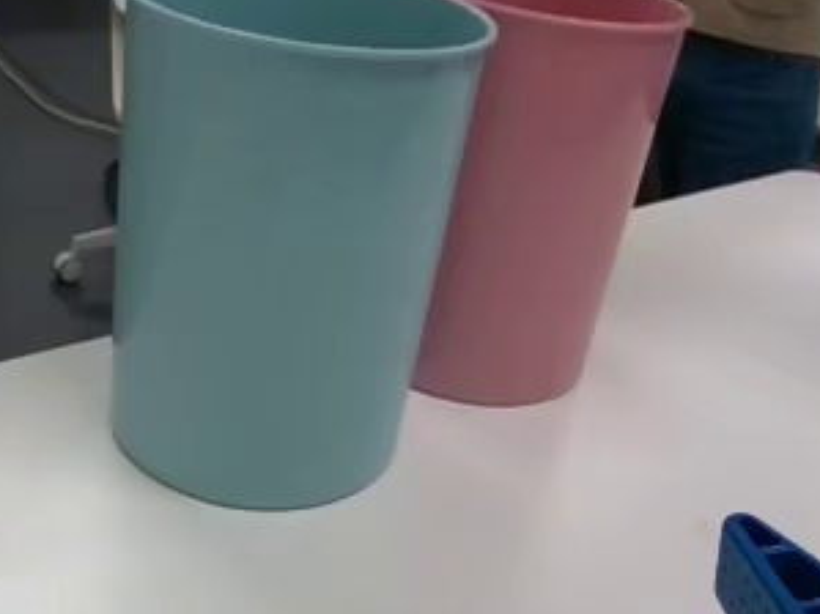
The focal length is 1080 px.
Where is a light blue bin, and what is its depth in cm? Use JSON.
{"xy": [289, 182], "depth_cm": 39.3}
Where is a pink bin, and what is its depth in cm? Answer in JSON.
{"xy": [571, 97], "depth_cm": 49.6}
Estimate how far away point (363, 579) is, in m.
0.44
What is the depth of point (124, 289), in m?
0.45
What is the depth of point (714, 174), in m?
1.49
